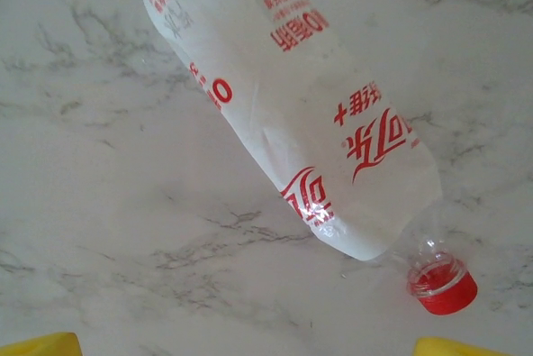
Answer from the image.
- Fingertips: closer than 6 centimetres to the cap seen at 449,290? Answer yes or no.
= no
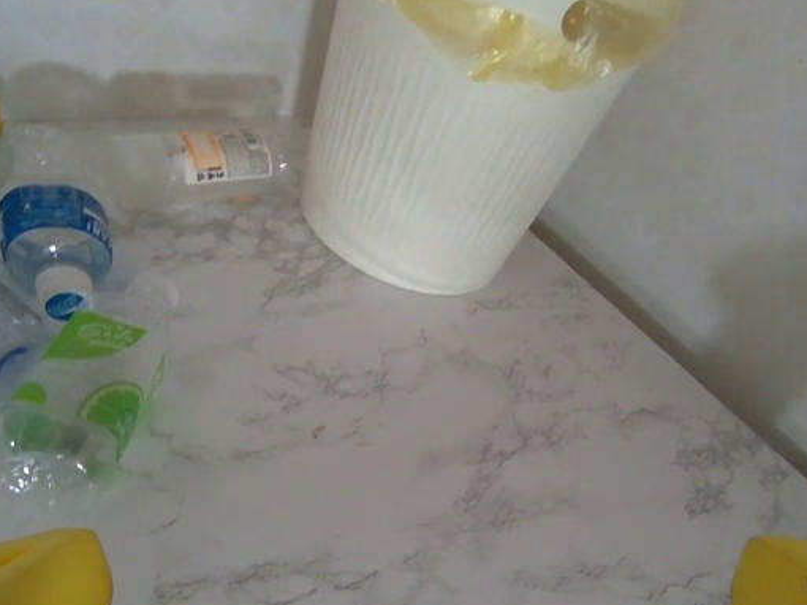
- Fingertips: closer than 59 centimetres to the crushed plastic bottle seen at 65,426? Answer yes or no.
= yes
